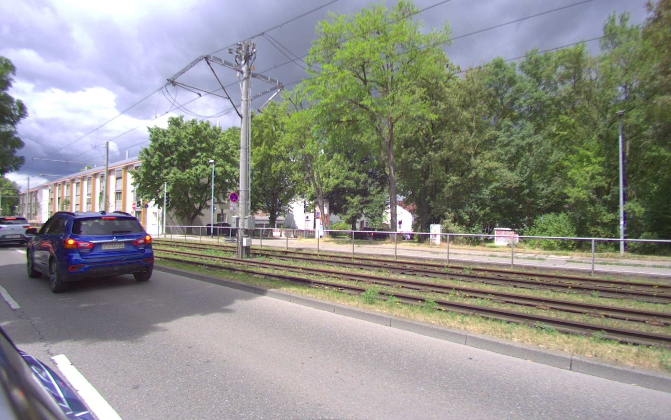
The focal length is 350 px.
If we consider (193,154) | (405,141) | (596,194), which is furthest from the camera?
(193,154)

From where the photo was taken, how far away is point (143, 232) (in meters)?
7.06

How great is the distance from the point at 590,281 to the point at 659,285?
4.09ft

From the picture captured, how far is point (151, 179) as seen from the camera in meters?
33.7

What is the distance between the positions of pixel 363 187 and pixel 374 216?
2949mm

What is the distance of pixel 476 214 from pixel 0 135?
90.5ft

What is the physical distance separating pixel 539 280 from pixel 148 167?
111ft

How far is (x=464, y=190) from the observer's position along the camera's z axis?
83.3 feet

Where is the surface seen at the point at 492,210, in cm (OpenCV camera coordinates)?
(1050, 14, 2252)

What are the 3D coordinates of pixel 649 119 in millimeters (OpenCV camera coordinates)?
(14069, -3808, 15386)

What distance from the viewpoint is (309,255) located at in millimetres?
14661

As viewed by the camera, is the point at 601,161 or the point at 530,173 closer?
the point at 601,161

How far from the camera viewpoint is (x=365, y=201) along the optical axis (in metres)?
39.5

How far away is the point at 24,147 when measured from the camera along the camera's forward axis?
914 inches

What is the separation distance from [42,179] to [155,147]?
13661 mm

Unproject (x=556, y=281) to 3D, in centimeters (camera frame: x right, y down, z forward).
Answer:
(584, 183, 898)

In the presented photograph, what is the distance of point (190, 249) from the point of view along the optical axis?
1793cm

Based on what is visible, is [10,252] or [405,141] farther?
[405,141]

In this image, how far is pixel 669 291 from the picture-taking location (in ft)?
25.5

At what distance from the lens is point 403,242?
22638 mm

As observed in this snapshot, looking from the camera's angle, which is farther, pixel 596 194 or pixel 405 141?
pixel 405 141

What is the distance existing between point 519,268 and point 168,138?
33041 millimetres

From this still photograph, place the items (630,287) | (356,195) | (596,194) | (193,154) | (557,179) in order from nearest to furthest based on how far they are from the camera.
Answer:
(630,287) < (596,194) < (557,179) < (356,195) < (193,154)
